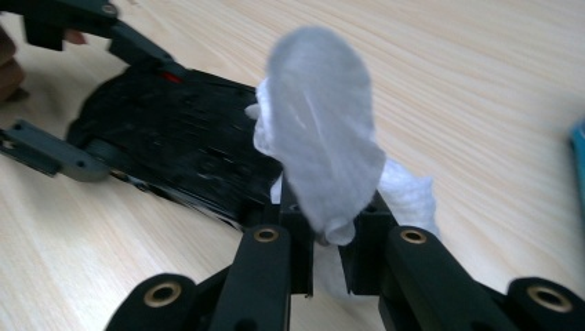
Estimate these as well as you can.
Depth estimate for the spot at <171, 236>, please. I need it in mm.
The camera is 145 mm from the spot at <171, 236>.
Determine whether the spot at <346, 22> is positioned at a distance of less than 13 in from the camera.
yes
